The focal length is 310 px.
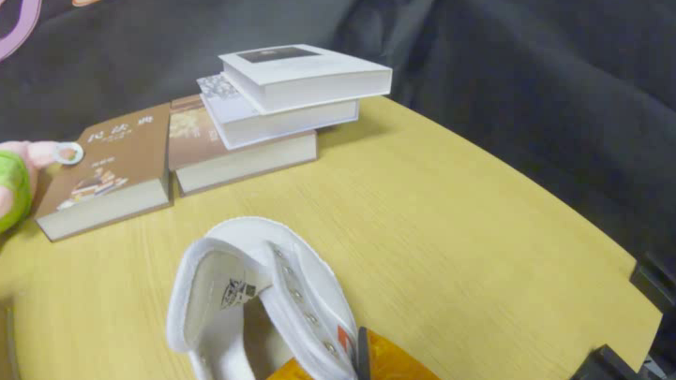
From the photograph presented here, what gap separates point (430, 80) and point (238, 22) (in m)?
0.61

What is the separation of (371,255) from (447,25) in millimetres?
886

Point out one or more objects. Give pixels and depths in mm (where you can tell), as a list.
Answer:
- wooden table (461, 244): 266 mm
- white shoe (255, 299)

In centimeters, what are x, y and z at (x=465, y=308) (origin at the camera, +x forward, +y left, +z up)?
(21.0, -10.0, -10.6)

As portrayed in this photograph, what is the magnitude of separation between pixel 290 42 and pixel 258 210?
0.62 m

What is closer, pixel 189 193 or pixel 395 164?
pixel 189 193

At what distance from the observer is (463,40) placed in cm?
75.4

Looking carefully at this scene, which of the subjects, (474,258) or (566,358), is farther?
(474,258)

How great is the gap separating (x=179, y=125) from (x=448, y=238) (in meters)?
0.38

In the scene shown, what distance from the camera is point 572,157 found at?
61.8 cm

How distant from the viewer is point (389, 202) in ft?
1.02

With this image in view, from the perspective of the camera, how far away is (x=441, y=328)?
196 millimetres

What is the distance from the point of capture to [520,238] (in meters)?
0.27

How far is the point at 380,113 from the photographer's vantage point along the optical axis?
1.636ft

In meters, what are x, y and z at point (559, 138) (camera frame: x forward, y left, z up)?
(0.635, -0.563, 0.168)

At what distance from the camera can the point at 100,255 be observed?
9.13 inches

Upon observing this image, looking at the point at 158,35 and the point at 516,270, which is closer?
the point at 516,270

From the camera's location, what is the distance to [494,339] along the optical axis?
0.18m
